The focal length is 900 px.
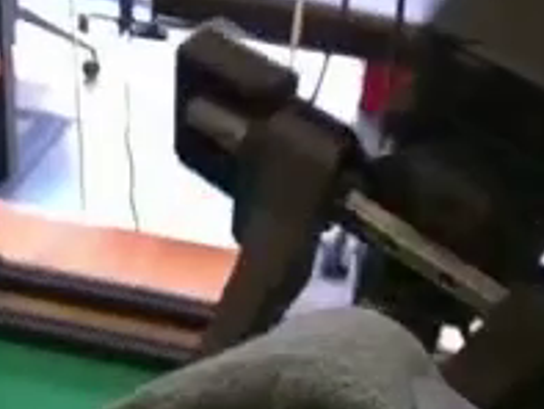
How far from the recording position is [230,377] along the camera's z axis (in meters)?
0.093

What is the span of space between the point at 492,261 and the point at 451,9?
0.075m

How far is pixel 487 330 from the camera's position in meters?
0.237

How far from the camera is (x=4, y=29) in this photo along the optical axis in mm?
2252

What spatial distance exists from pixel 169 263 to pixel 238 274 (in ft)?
1.769

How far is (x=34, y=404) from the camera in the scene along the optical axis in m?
0.628

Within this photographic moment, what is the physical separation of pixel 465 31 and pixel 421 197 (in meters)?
0.056

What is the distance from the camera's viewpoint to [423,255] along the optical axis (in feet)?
0.841

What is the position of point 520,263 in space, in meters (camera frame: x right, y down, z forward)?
(0.071, 0.017, 0.256)

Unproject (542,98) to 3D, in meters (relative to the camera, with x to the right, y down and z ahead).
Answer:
(0.065, -0.025, 0.217)

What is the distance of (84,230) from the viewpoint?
0.812m

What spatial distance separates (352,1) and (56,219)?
1.274ft

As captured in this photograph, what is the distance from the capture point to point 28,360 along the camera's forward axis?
2.179 feet

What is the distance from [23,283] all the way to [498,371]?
1.819 ft

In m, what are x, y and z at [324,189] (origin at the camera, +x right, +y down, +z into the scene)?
(0.015, -0.004, 0.253)

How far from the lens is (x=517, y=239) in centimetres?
25.4

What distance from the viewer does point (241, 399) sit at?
0.091 metres
